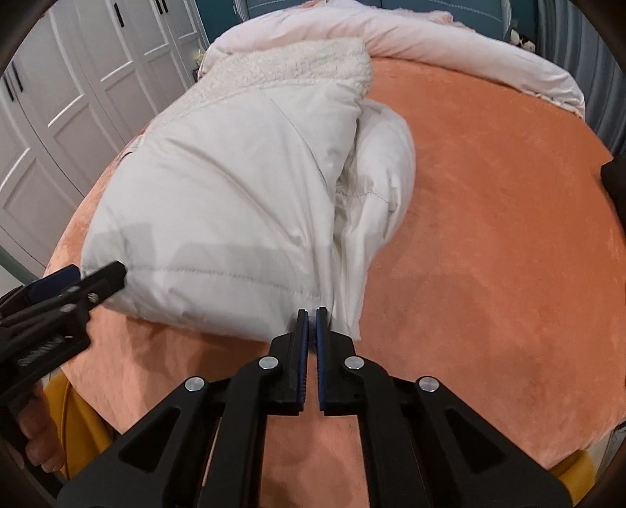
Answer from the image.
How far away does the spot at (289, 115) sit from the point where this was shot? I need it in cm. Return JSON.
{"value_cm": 12.2}
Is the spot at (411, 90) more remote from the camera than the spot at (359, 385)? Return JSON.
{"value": true}
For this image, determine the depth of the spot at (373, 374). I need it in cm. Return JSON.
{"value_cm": 6.9}
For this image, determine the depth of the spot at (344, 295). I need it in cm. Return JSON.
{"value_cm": 11.8}
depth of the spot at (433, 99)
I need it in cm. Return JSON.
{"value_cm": 34.2}
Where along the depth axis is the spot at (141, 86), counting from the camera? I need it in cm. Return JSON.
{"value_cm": 91.1}
